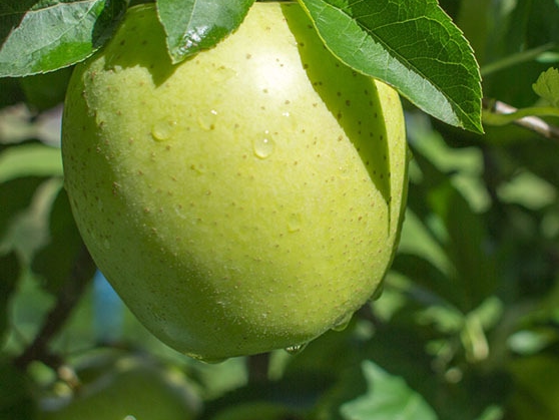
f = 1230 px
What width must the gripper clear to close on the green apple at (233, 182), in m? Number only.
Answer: 0.081
